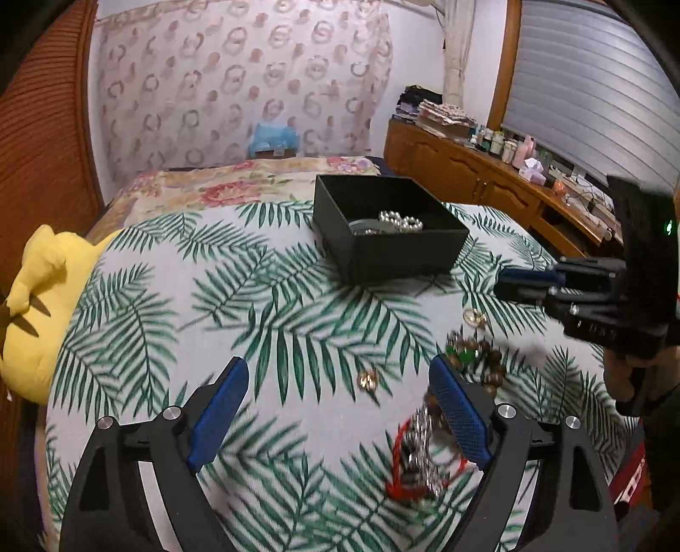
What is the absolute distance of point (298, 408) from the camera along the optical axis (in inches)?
6.03

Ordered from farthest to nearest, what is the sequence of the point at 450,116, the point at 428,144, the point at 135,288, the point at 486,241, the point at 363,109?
1. the point at 363,109
2. the point at 428,144
3. the point at 450,116
4. the point at 486,241
5. the point at 135,288

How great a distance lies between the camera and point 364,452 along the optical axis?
5.38 inches

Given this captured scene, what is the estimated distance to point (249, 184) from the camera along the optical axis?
104.9 centimetres

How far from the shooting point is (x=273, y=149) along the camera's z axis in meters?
1.674

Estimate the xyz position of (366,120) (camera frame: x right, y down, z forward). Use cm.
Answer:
(21.8, -138.6, 182.5)

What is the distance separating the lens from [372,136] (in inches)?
77.92

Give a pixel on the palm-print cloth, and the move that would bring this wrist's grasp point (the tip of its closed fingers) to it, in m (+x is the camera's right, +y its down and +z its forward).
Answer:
(263,305), offset (-0.063, -0.021, 0.078)

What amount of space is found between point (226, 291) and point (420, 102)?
212.0 cm

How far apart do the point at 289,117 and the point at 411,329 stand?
203.2 centimetres

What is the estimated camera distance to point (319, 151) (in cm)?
191.5

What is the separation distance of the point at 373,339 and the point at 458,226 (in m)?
0.148

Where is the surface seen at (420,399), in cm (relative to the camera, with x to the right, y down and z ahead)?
(5.6, 7.7, 16.6)

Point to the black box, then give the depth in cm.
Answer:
[408, 254], 22.8 cm

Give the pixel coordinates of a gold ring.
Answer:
(475,317)

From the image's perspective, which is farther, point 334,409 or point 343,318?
point 343,318

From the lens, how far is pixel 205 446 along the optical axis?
0.065m

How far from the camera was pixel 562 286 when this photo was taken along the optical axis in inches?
6.06

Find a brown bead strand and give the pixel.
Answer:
(481,357)

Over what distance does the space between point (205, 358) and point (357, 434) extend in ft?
0.384

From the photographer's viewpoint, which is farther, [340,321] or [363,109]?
[363,109]
